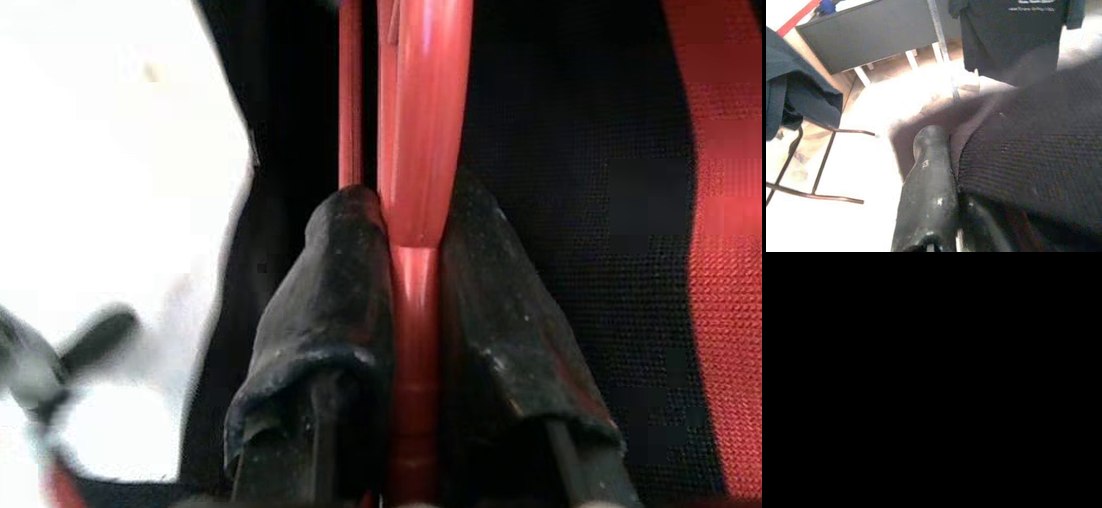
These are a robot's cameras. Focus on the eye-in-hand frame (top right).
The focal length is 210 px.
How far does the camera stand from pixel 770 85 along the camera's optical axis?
369 millimetres

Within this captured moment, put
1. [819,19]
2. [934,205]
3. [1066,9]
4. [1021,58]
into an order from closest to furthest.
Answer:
[934,205] → [1066,9] → [1021,58] → [819,19]

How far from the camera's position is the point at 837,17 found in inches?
44.55

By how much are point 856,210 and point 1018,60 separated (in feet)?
2.92

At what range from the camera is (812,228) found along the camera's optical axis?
2.953 ft

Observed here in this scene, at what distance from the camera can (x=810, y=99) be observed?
1.459ft

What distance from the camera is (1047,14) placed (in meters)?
0.61

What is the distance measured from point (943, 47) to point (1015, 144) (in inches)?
28.89

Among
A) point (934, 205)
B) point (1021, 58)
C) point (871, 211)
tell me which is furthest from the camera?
point (871, 211)

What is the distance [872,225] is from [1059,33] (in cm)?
93.3

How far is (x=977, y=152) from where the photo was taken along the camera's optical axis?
0.07 m

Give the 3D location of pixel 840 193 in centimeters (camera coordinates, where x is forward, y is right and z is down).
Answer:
(98.9, -44.8, 32.1)

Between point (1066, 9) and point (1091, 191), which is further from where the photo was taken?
point (1066, 9)

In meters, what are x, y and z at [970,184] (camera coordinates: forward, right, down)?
(0.063, 0.010, 0.017)

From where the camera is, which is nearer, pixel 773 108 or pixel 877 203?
pixel 773 108

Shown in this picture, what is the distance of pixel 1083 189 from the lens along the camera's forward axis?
6.6 centimetres

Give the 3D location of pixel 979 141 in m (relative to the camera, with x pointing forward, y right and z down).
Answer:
(0.071, 0.014, 0.006)

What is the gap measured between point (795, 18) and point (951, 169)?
0.72 m

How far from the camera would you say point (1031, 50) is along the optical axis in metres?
0.72

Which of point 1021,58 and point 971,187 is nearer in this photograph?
point 971,187

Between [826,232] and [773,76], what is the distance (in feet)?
2.50

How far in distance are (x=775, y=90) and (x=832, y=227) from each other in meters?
0.72

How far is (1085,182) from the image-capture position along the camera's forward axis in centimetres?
6.7
